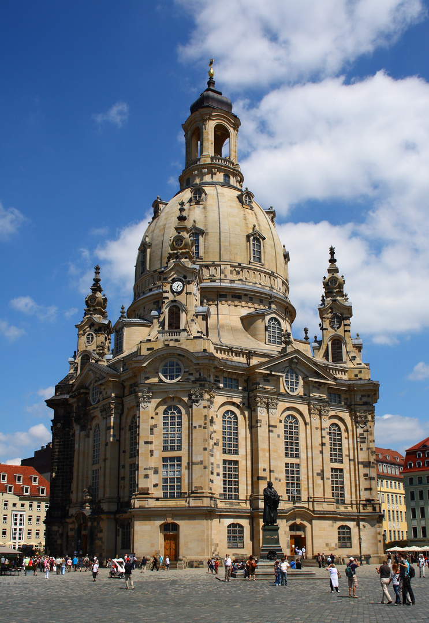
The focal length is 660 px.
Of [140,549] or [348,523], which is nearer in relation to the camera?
[140,549]

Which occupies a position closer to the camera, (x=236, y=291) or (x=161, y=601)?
(x=161, y=601)

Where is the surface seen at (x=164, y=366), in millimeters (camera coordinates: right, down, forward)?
(-4655, 5057, 61281)

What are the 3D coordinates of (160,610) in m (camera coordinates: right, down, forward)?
(-2.26, 12.58, 27.78)

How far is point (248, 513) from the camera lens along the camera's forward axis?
6075 centimetres

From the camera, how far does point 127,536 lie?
60.4 meters

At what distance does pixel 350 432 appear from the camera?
70875mm

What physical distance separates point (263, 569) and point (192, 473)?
14441mm

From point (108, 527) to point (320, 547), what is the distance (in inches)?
794

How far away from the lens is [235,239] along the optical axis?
77.4 m

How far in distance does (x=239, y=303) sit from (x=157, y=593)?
42309 mm

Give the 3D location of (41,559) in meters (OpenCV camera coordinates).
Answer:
(-16.39, 23.46, 62.56)

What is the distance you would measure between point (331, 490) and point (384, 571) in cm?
3555

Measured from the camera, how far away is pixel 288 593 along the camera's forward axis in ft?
115

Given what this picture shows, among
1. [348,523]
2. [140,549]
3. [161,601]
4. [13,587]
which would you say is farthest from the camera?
[348,523]

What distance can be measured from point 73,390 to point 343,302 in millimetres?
32985

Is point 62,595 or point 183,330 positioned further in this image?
point 183,330

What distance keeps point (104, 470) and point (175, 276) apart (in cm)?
2030

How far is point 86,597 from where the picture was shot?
3384 centimetres

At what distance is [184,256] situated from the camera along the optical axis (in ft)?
229

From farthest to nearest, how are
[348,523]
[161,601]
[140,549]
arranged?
[348,523], [140,549], [161,601]

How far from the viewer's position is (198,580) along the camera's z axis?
4456 cm

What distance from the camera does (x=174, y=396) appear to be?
2378 inches
